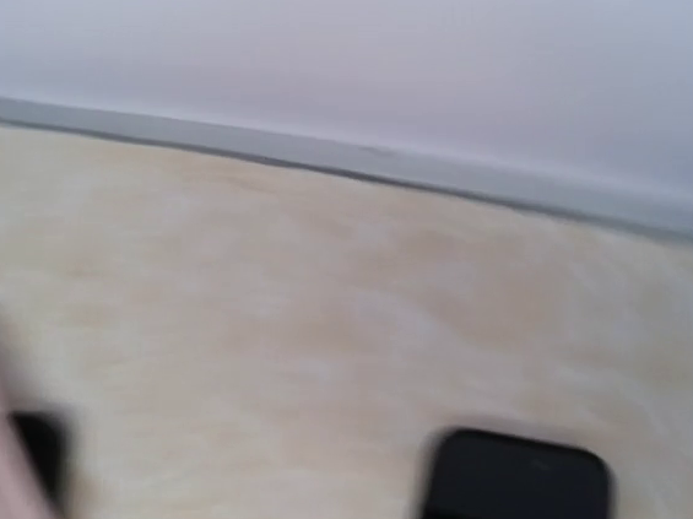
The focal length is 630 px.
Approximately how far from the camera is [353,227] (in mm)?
322

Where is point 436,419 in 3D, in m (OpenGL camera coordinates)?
(0.038, -0.068, -0.260)

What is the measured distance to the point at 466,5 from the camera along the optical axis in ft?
0.901

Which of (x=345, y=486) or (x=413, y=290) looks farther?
(x=413, y=290)

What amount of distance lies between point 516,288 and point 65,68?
0.318 m

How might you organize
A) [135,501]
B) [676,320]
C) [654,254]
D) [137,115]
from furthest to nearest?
[137,115]
[654,254]
[676,320]
[135,501]

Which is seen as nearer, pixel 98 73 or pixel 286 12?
pixel 286 12

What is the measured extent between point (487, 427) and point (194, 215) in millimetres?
190

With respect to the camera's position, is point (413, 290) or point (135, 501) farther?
point (413, 290)

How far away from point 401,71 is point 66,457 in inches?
9.84

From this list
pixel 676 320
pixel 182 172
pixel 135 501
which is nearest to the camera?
pixel 135 501

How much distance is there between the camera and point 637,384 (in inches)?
10.19

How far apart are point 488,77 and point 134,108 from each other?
9.11 inches

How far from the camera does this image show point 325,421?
0.868 feet

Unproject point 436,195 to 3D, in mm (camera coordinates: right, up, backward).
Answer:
(47, 34, -328)

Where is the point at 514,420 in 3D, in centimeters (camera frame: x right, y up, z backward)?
(7.1, -6.8, -25.6)

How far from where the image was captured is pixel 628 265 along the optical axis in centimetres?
29.3

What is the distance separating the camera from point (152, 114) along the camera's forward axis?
1.294 feet

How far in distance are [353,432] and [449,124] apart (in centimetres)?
17.5

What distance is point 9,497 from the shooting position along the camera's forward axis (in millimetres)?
239

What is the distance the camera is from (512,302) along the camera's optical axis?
28.8 centimetres

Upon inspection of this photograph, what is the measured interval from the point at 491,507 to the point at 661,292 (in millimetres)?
137

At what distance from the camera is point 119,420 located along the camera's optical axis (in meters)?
0.272
